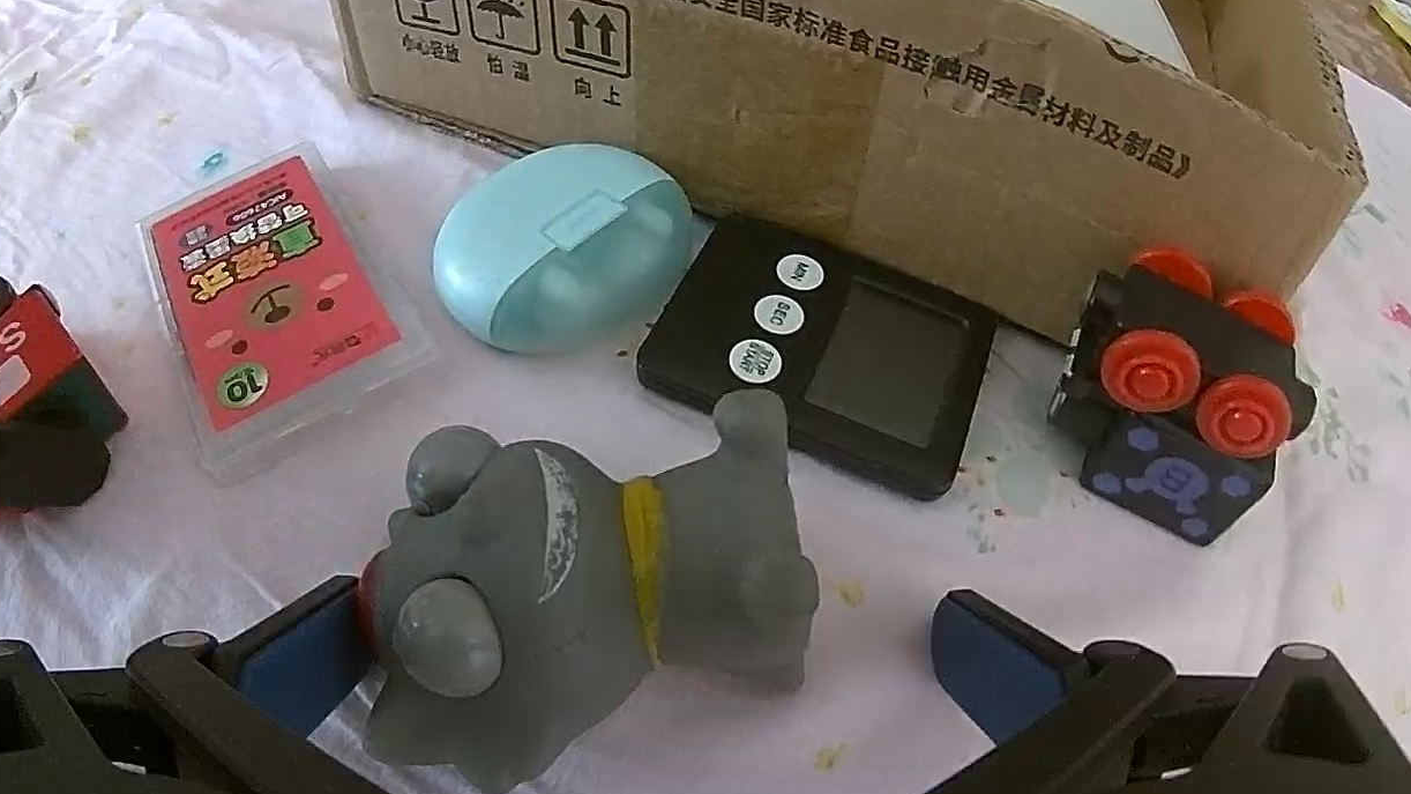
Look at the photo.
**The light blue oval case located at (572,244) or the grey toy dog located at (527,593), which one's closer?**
grey toy dog

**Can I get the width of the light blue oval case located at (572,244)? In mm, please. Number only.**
57

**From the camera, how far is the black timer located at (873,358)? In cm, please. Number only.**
17.5

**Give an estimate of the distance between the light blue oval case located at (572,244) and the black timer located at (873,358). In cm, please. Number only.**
6.6

